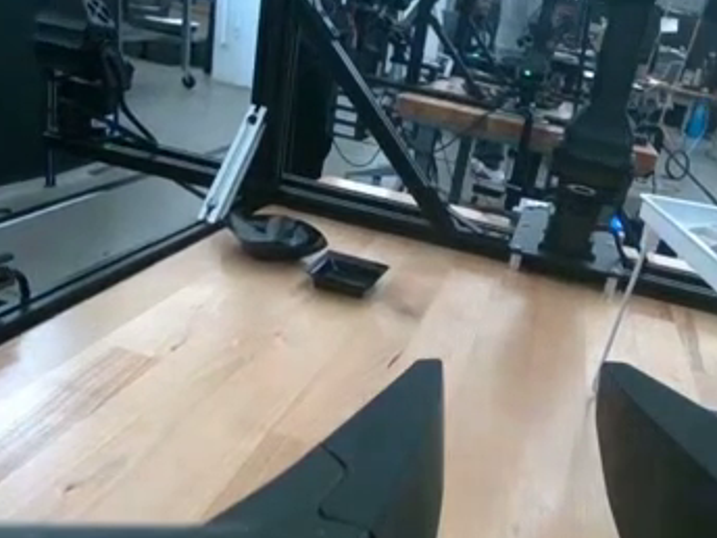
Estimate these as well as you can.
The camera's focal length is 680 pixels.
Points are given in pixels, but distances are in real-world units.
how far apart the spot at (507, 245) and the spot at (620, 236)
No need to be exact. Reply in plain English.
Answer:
Around 5 inches.
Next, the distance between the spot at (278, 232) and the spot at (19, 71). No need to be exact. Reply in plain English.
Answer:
72 inches or so.
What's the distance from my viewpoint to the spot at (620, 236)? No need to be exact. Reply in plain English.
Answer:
It's roughly 29 inches from the lens.
